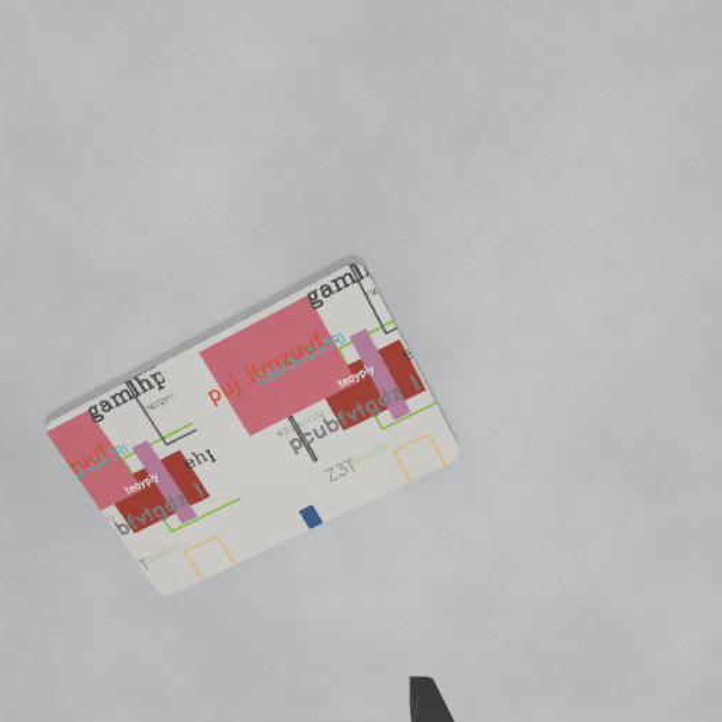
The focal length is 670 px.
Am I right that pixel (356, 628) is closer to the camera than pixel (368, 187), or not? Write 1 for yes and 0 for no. 0
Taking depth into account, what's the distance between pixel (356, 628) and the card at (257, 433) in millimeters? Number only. 61
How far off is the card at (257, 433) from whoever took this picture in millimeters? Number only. 160
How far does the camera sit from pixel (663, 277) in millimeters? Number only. 151
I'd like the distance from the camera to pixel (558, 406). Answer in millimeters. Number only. 159
